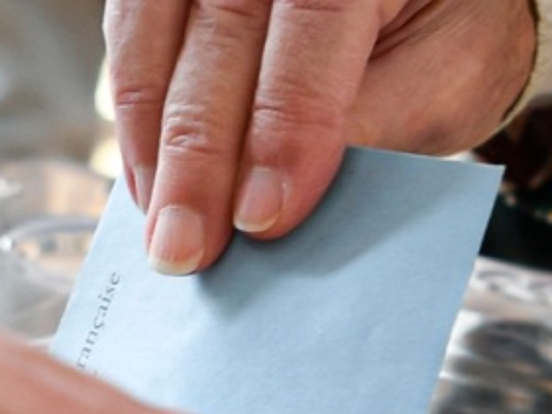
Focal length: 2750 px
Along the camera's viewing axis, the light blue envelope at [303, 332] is 58.6 cm out.
